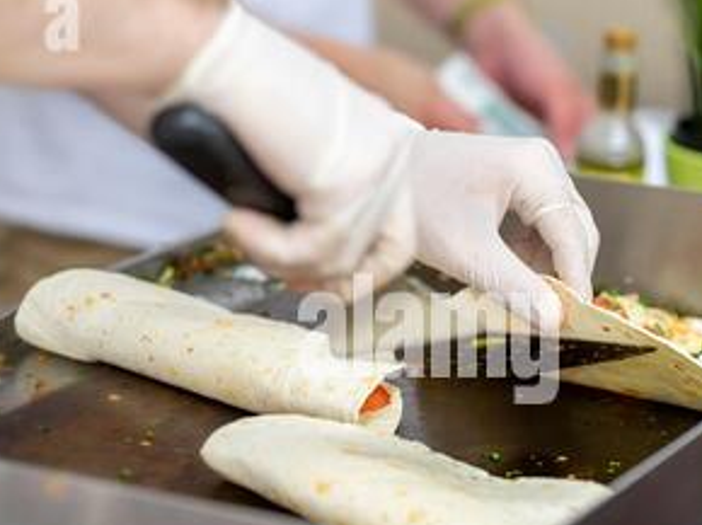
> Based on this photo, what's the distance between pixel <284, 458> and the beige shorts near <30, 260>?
3.3 feet
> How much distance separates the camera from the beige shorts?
8.0 feet
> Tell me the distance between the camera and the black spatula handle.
4.8 feet
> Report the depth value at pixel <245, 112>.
4.8 feet
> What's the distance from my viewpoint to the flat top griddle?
5.4 feet
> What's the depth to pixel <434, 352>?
5.6 feet
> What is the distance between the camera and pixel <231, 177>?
4.8 feet
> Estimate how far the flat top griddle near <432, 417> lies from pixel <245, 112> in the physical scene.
0.9 feet
